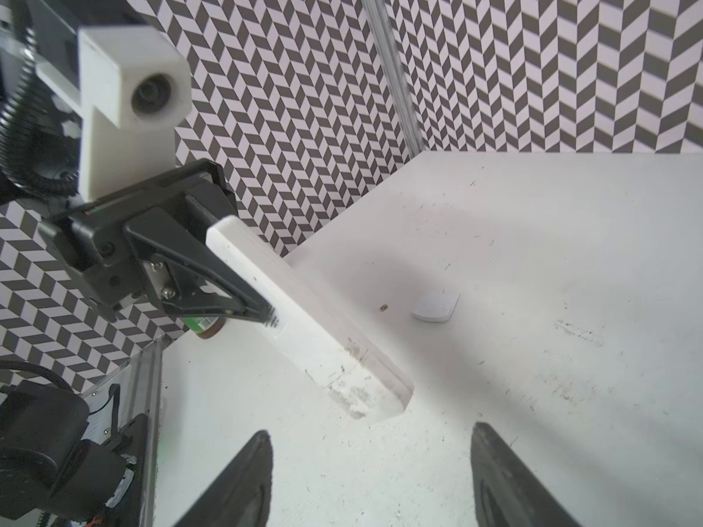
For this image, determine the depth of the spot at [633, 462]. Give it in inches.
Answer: 6.7in.
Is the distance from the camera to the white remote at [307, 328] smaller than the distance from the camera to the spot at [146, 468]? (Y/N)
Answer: Y.
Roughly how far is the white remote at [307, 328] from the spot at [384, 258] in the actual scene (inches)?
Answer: 12.3in.
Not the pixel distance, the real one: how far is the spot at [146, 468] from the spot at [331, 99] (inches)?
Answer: 26.6in.
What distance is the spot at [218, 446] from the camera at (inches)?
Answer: 13.0in.
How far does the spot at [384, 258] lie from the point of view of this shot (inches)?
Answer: 17.8in.
